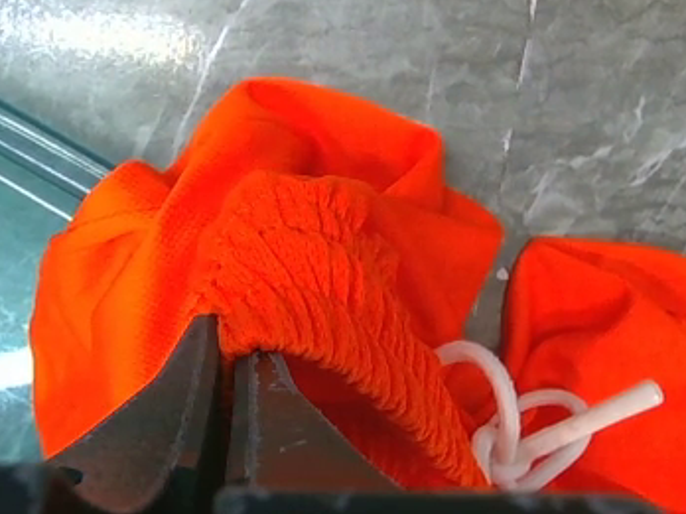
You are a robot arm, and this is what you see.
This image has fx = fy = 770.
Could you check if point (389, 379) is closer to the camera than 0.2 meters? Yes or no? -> Yes.
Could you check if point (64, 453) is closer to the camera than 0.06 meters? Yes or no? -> No.
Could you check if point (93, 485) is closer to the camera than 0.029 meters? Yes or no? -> No.
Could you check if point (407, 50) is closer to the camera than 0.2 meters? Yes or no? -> No.
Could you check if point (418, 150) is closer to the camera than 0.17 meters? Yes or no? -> No.
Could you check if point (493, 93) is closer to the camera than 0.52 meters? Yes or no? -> Yes.
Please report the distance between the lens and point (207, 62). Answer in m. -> 0.299
